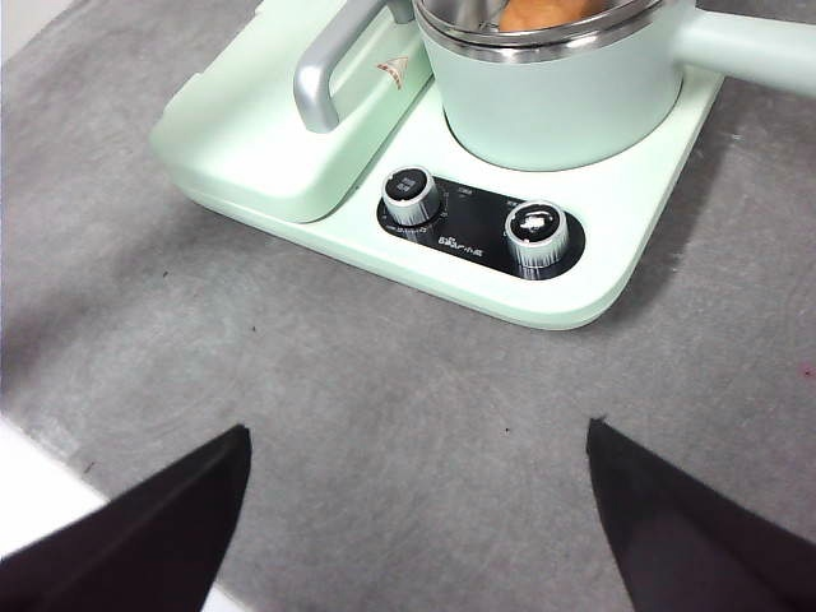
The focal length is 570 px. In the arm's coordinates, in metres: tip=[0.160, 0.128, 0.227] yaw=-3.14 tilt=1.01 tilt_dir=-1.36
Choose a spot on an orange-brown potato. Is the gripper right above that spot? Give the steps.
Orange-brown potato: pixel (539, 19)
Going straight down, the gripper lands at: (548, 594)
Offset right in the image: about 0.044 m
Offset up in the image: about 0.252 m
Image right, in the arm's axes = (cos(yaw), sin(yaw)) = (cos(-3.14), sin(-3.14)) = (-1.000, -0.002)
Image up, in the arm's axes = (-sin(yaw), cos(yaw)) = (0.002, -1.000)
Move = offset right * image right + offset up * image up = 0.044 * (-1.000, -0.002) + 0.252 * (0.002, -1.000) = (-0.043, -0.252) m
New position = tip + move = (0.160, 0.128) + (-0.043, -0.252) = (0.117, -0.124) m
Length of the move = sqrt((-0.043)^2 + (-0.252)^2) = 0.256 m
Lined up (within 0.02 m)? 0.256 >= 0.02, so no
